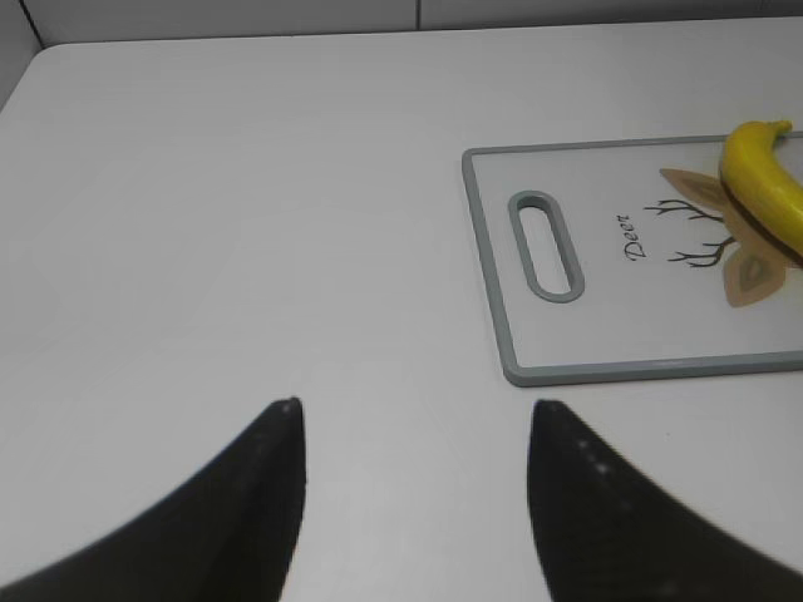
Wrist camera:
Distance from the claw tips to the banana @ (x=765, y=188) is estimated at 0.43 m.
